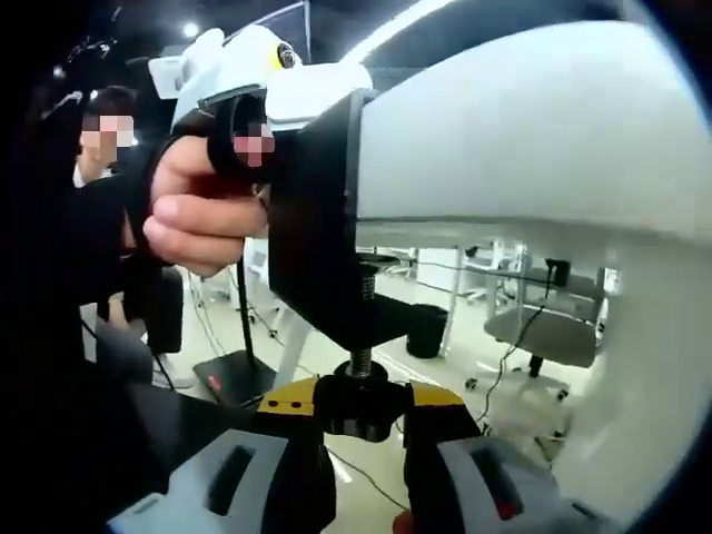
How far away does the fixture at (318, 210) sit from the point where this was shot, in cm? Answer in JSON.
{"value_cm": 5.2}
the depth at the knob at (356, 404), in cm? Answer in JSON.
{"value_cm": 9.0}
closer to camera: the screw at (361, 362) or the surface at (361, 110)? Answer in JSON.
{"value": "surface at (361, 110)"}
